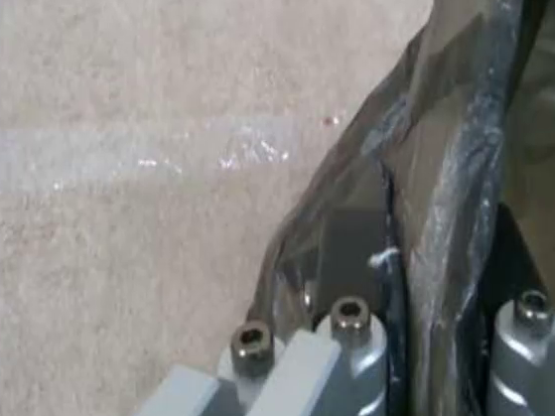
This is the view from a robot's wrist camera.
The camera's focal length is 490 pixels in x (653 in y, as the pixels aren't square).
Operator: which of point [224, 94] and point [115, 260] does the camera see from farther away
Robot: Point [224, 94].
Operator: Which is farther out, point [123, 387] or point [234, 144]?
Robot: Point [234, 144].
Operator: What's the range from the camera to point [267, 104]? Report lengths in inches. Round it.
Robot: Approximately 19 inches.
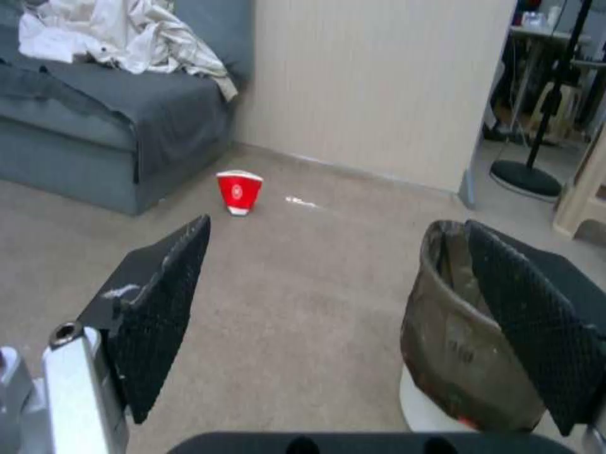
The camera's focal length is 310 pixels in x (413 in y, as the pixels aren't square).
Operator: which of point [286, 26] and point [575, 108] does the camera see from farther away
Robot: Point [575, 108].
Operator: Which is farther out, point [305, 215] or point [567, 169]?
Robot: Point [567, 169].
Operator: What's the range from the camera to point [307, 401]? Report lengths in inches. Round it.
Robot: Approximately 23 inches.
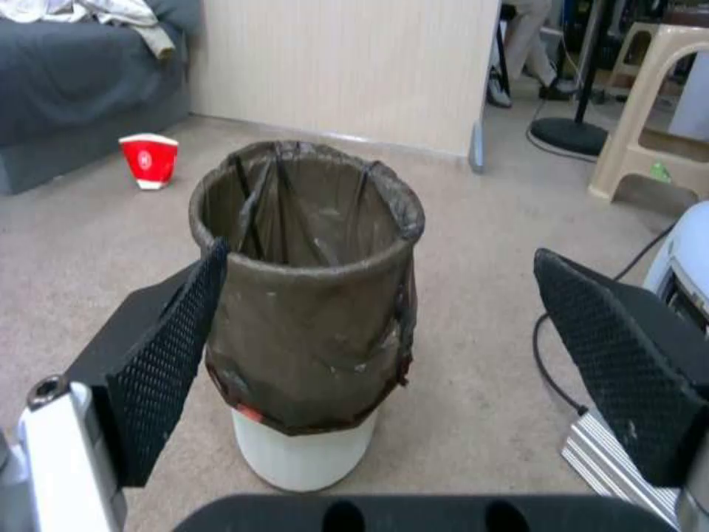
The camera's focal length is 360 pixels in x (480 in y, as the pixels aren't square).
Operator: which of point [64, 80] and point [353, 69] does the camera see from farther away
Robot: Point [353, 69].
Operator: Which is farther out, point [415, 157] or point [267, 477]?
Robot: Point [415, 157].
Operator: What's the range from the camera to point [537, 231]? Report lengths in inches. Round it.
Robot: Approximately 40 inches.
